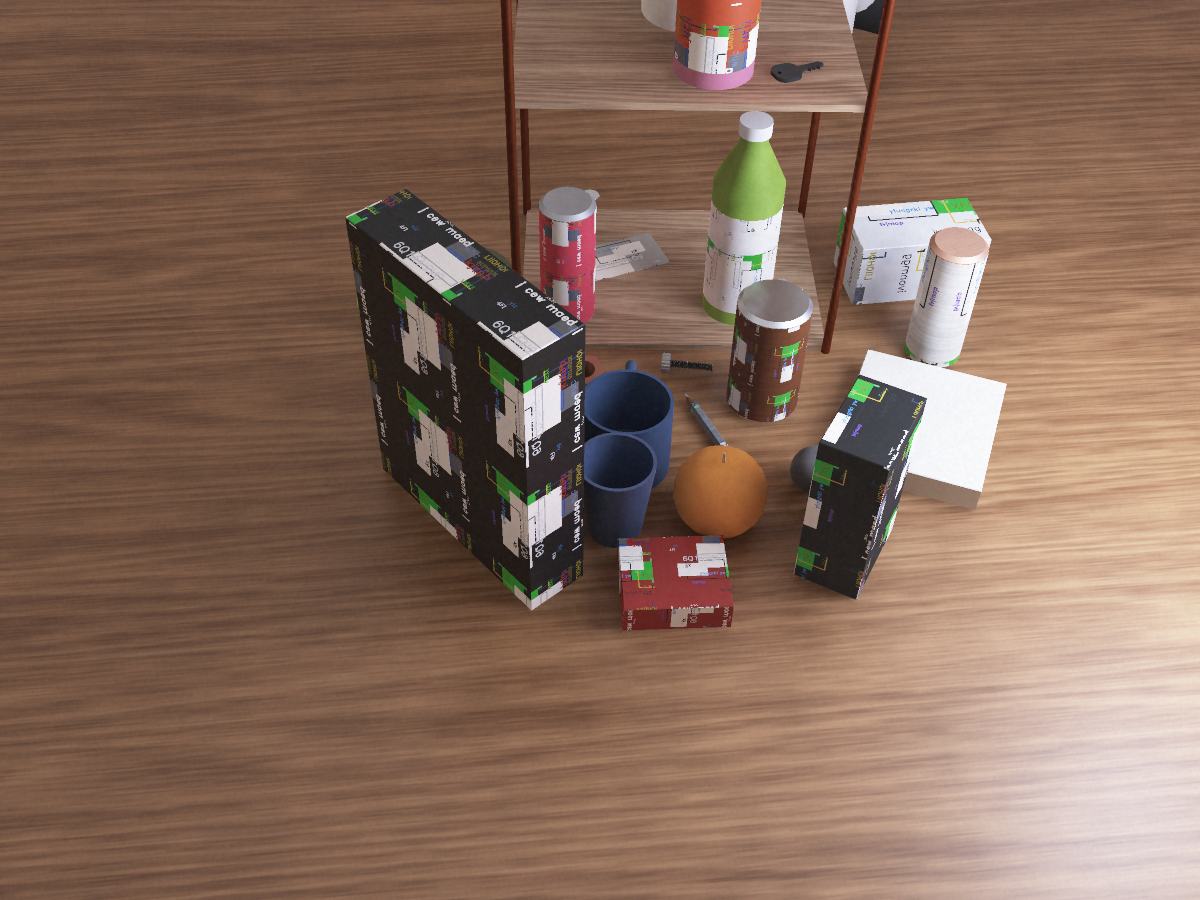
How far back from the lens is the box at [474, 393]? A rough figure will do. Reply in plain English. -> The distance between the lens and the box at [474, 393] is 1.0 metres.
How far back from the lens is the point at [410, 494]? A rough figure will do. Reply in plain English. -> The distance between the lens and the point at [410, 494] is 1.2 metres.
How far back from the lens is the bottle at [743, 218]? A rough figure will do. Reply in plain English. -> The distance between the lens and the bottle at [743, 218] is 1.2 metres.
